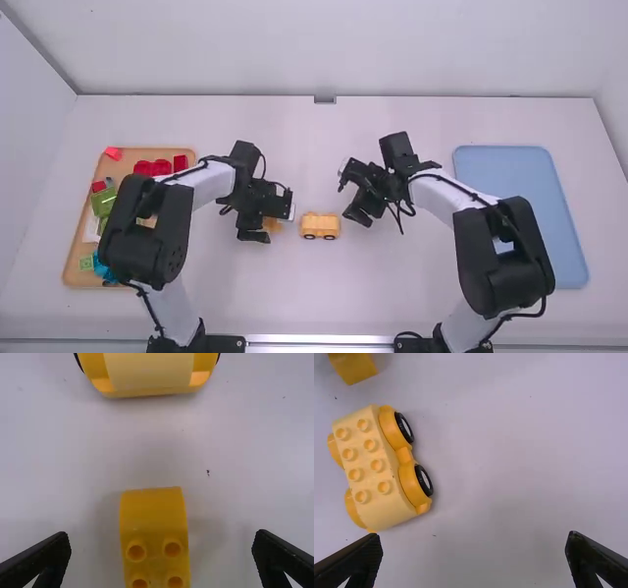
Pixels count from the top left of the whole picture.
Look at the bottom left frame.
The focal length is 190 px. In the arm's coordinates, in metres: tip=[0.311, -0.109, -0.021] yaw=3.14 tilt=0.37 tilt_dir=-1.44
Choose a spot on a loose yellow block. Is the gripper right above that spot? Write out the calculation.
Loose yellow block: at (154, 528)
Spot straight below the gripper: (162, 541)
Offset right in the picture ≈ -0.003 m
Offset up in the picture ≈ 0.011 m
Picture right, in the arm's axes = (cos(yaw), sin(yaw)) = (cos(3.14), sin(3.14)) = (-1.000, 0.002)
Picture up, in the arm's axes = (-sin(yaw), cos(yaw)) = (-0.002, -1.000)
Move = offset right * picture right + offset up * picture up = -0.003 * (-1.000, 0.002) + 0.011 * (-0.002, -1.000) = (0.003, -0.011) m
New position = tip + move = (0.311, -0.109) + (0.003, -0.011) = (0.314, -0.120) m
Length of the move = sqrt(0.003^2 + (-0.011)^2) = 0.011 m
Lined up (within 0.02 m)? 0.011 < 0.02, so yes
